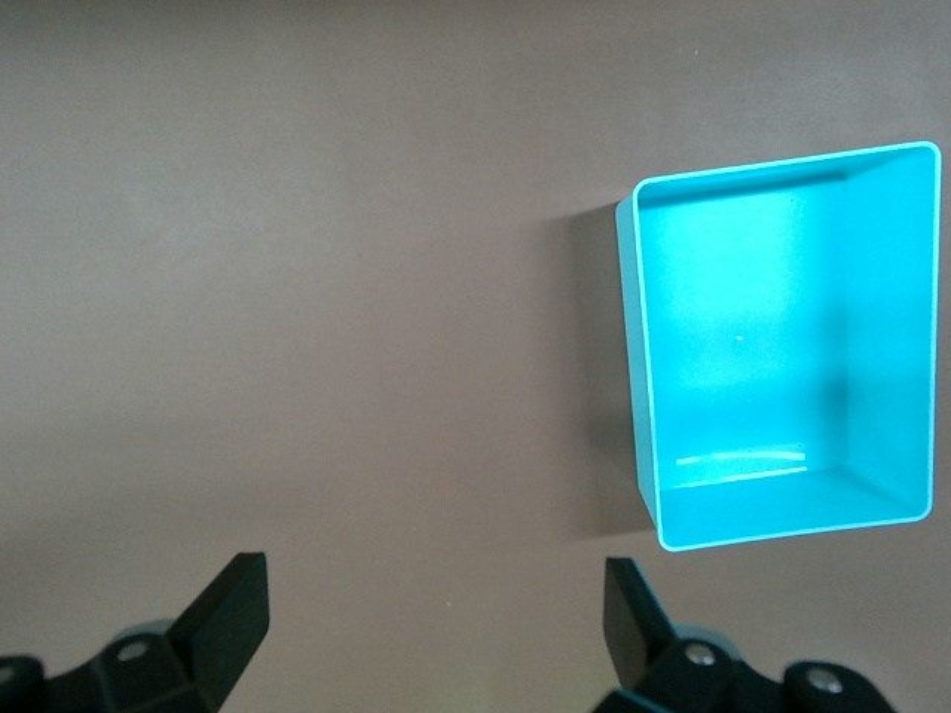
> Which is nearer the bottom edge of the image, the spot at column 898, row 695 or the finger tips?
the spot at column 898, row 695
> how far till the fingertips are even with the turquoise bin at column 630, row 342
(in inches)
approx. 15.6 inches
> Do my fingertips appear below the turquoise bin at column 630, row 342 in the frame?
yes
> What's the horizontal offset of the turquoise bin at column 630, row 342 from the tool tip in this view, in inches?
right by 6.3 inches
